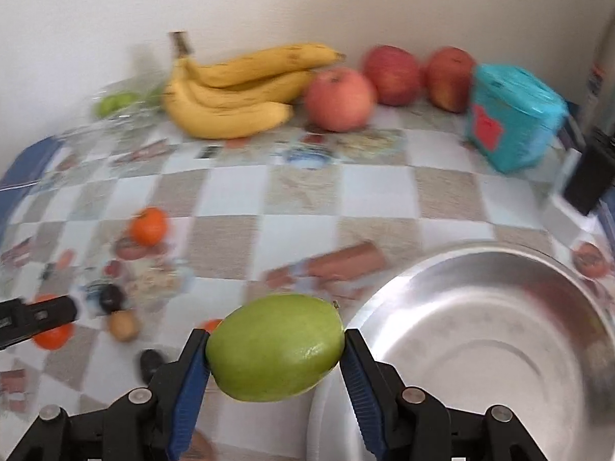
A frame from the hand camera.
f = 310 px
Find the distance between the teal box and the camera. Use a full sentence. The distance between the camera and the teal box comes out to 18.1 centimeters.
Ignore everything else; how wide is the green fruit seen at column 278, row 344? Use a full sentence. The green fruit seen at column 278, row 344 is roughly 4.9 centimeters across.
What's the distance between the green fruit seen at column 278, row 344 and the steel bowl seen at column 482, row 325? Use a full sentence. The 3D distance between the green fruit seen at column 278, row 344 and the steel bowl seen at column 482, row 325 comes to 16.1 centimeters.
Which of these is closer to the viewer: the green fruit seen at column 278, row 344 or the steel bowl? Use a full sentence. Between the green fruit seen at column 278, row 344 and the steel bowl, the one closer to the camera is the green fruit.
